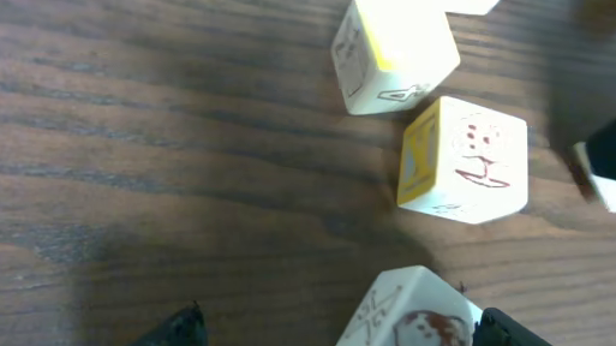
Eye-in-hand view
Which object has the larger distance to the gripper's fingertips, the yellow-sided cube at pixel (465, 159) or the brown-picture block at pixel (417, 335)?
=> yellow-sided cube
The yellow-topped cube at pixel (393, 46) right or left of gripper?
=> right
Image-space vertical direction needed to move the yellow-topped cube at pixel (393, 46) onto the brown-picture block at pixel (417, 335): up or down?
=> down
